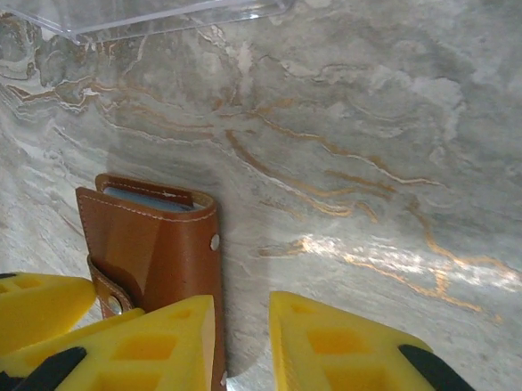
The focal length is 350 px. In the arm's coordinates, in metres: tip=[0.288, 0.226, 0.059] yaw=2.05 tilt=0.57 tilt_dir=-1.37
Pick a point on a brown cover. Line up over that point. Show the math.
Brown cover: at (152, 257)
Going straight down, the gripper lands at: (303, 242)
Offset right in the picture ~ -0.055 m
Offset up in the picture ~ -0.011 m
Picture right, in the arm's axes = (cos(yaw), sin(yaw)) = (cos(2.05), sin(2.05)) = (-0.461, 0.887)
Picture up, in the arm's axes = (-sin(yaw), cos(yaw)) = (-0.887, -0.461)
Move = offset right * picture right + offset up * picture up = -0.055 * (-0.461, 0.887) + (-0.011) * (-0.887, -0.461) = (0.035, -0.044) m
Target = tip + move = (0.288, 0.226) + (0.035, -0.044) = (0.323, 0.182) m
Length of the move = sqrt(0.035**2 + (-0.044)**2) = 0.056 m
Lined up already (within 0.02 m)? 0.056 >= 0.02, so no
